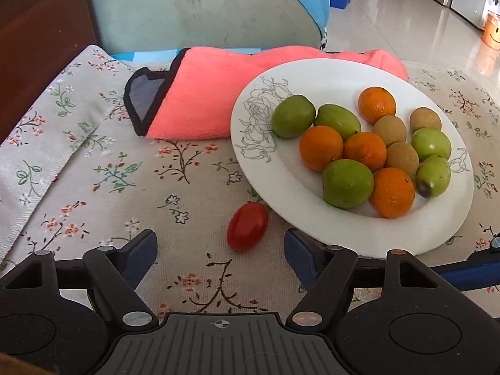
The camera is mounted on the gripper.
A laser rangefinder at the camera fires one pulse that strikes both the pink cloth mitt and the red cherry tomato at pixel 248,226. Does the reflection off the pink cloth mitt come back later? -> yes
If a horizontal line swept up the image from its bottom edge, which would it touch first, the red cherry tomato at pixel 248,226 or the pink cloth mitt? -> the red cherry tomato
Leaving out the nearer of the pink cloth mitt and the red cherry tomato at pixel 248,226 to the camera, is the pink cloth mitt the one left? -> yes
